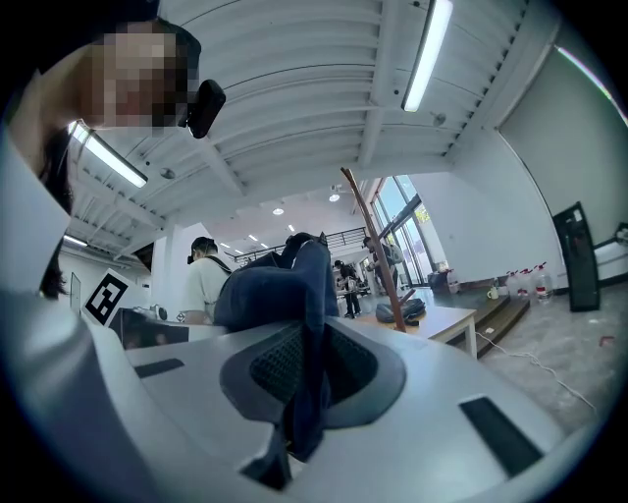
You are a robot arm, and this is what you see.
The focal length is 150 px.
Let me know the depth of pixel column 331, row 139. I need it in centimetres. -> about 169.2 cm
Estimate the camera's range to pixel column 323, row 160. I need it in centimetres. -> about 202.6 cm
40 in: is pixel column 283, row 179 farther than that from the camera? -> yes
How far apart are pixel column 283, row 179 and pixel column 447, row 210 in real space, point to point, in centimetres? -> about 342.2 cm
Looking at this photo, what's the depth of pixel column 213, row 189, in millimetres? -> about 1990 mm
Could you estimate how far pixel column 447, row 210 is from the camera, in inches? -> about 99.6 in
